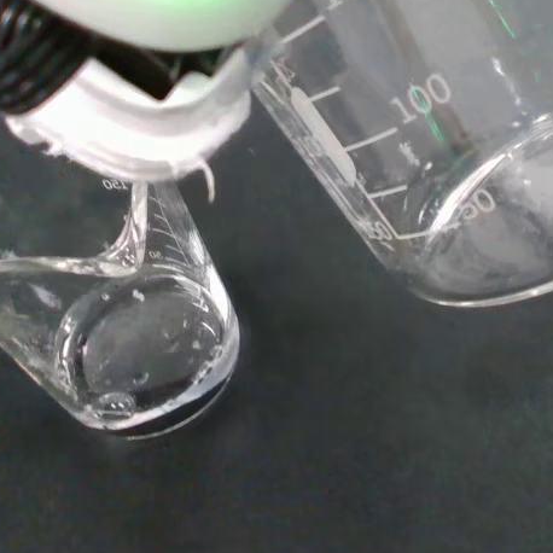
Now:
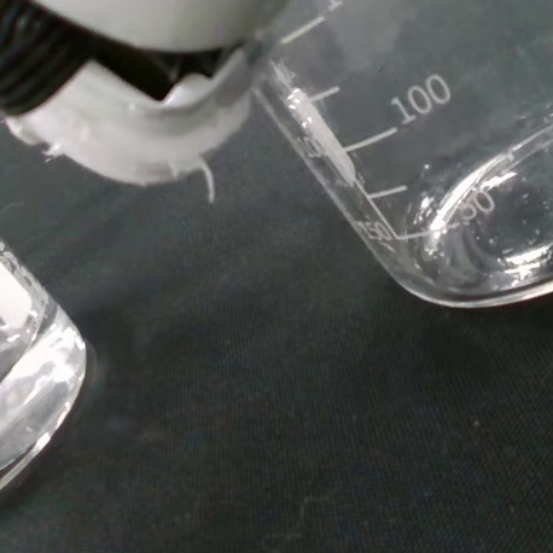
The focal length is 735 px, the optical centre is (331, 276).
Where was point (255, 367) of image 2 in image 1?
[364, 362]
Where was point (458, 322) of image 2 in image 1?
[489, 364]
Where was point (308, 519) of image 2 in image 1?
[414, 468]
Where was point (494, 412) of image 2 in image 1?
[510, 427]
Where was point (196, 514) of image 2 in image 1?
[346, 453]
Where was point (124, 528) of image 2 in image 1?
[302, 453]
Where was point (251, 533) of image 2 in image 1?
[383, 470]
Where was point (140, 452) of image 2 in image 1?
[298, 405]
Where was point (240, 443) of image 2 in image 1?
[365, 414]
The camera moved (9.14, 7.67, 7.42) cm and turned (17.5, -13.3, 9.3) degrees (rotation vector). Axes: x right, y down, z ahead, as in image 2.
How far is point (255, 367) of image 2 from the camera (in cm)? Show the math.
In image 1: (364, 362)
Lens distortion: small
With the camera's turn undone = (364, 362) rotated by (-17.5, 13.3, -9.3) degrees = (587, 592)
Disparity in x = 587 - 255 = 332 px
Pixels from centre = 587 - 331 = 256 px
Depth = (focal length · move right - pixels from centre · move ahead) / disparity = (735 · 9.14 - 256 · 7.42) / 332 = (6717.9 - 1899.52) / 332 = 4818.38 / 332 = 14.5 cm
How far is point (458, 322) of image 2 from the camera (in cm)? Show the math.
In image 1: (489, 364)
Lens distortion: small
With the camera's turn undone = (489, 364) rotated by (-17.5, 13.3, -9.3) degrees = (740, 579)
Disparity in x = 740 - 458 = 282 px
Pixels from centre = 740 - 331 = 409 px
Depth = (focal length · move right - pixels from centre · move ahead) / disparity = (735 · 9.14 - 409 · 7.42) / 282 = (6717.9 - 3034.78) / 282 = 3683.12 / 282 = 13.1 cm
